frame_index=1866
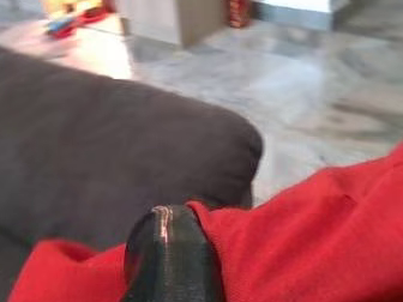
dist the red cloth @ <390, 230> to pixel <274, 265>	1.6 cm
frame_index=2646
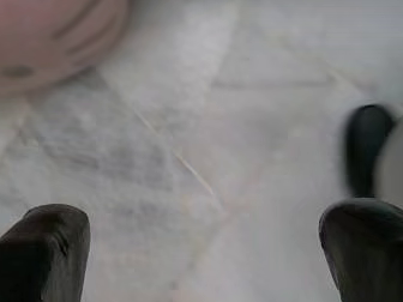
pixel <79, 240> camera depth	9.2 cm
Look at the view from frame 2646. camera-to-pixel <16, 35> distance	47.8 cm
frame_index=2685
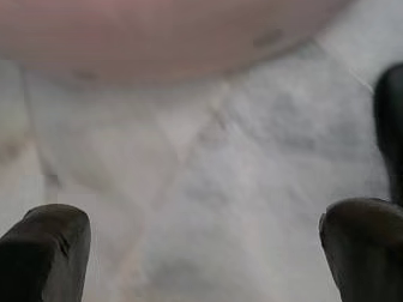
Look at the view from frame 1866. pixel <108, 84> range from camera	67.5 cm
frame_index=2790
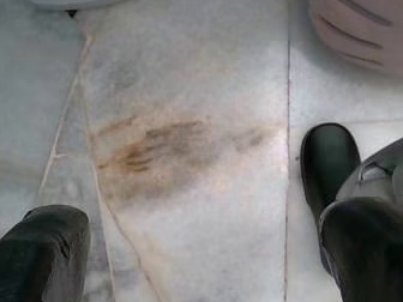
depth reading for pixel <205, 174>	64.1 cm
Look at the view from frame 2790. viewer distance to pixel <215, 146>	63.8 cm
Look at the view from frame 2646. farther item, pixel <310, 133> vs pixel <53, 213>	Pixel <310, 133>
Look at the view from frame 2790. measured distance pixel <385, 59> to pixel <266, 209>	22.7 cm
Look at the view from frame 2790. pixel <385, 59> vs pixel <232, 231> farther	Pixel <232, 231>
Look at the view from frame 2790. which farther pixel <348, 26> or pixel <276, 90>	Pixel <276, 90>
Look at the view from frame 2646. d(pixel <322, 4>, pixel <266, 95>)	11.8 cm
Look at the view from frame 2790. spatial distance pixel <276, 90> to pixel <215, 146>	10.4 cm
